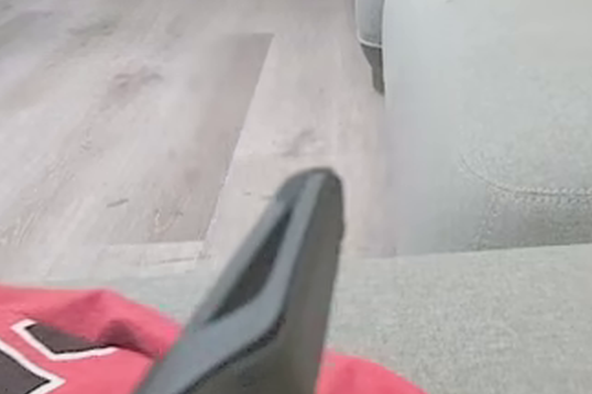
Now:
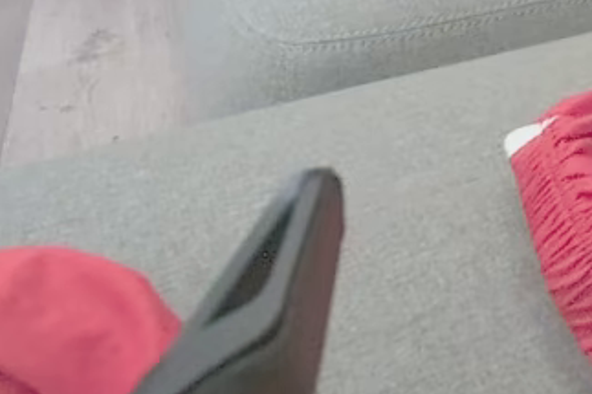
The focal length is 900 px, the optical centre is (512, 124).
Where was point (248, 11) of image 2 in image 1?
[469, 154]
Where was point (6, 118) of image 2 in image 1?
[215, 197]
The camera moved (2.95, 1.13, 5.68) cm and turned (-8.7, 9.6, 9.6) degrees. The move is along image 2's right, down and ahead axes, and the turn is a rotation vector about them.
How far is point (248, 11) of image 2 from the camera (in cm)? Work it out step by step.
In image 1: (469, 154)
Lens distortion: small
Without the rotation = (469, 154) rotated by (8.7, -9.6, -9.6) degrees = (309, 36)
Shift in x = 309 − 248 = 61 px
Pixels from centre = 309 − 512 = -203 px
Depth = (focal length × move right − pixels from centre × move ahead) ÷ shift = (900 × 2.95 − (-203) × 5.68) ÷ 61 = (2655 − (-1153.04)) ÷ 61 = 3808.04 ÷ 61 = 62.4 cm
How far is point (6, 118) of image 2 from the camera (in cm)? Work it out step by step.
In image 1: (215, 197)
Lens distortion: too large to triangulate
Depth by eye ≈ 123.1 cm
